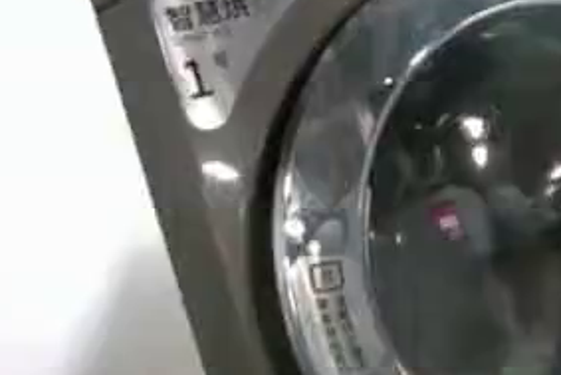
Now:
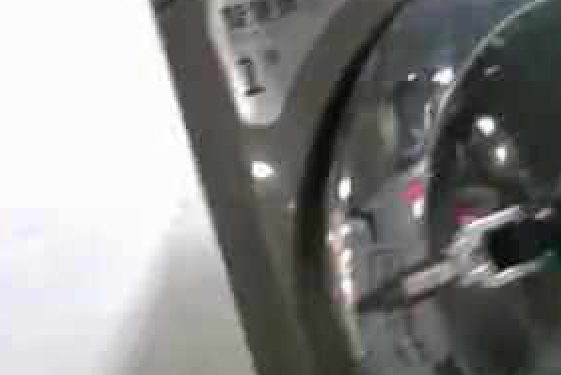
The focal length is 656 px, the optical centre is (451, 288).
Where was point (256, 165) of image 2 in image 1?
[208, 168]
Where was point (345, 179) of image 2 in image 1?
[293, 184]
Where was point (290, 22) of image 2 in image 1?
[238, 24]
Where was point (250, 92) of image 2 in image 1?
[198, 94]
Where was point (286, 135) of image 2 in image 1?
[238, 137]
